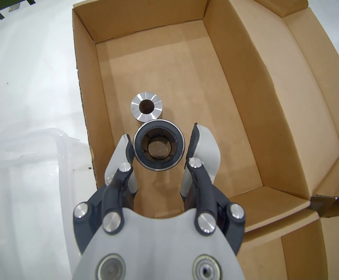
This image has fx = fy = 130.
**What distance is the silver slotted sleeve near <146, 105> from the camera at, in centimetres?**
The depth is 15.6 centimetres.

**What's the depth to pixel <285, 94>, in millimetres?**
Looks like 139 millimetres.

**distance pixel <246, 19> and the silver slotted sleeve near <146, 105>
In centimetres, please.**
Best guess: 17.4 centimetres.

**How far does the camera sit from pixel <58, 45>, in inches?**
It's about 8.8 inches away.

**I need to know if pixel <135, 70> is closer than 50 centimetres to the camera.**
yes

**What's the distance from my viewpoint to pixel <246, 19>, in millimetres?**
Around 154 millimetres.

